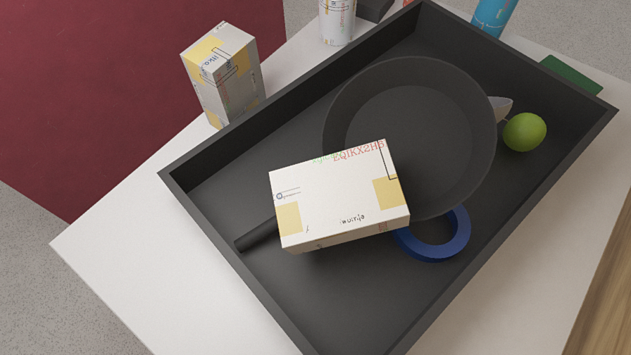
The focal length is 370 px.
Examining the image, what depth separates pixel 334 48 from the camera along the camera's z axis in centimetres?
76.1

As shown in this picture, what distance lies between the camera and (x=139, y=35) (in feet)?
2.76

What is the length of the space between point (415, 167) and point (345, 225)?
16.1cm

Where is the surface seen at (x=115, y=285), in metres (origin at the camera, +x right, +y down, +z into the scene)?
(-0.287, 0.156, 0.526)

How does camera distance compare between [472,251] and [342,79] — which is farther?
[342,79]

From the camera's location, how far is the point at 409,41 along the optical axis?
764mm

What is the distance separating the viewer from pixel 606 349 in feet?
1.54

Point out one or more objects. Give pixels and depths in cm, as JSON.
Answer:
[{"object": "pan", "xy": [417, 130], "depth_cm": 54.5}, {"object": "box", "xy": [338, 198], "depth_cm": 45.7}]

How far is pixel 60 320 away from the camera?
1.12m

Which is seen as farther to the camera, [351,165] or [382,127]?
[382,127]

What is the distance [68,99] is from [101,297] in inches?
19.30

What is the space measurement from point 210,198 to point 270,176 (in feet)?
0.51

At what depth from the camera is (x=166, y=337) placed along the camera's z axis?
1.612 ft

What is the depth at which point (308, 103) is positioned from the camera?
67.1 centimetres

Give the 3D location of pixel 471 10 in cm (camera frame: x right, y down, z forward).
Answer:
(77.3, -82.9, 181.3)

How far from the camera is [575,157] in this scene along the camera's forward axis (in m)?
0.54

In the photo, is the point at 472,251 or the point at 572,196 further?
the point at 572,196

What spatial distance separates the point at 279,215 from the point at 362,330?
0.631ft
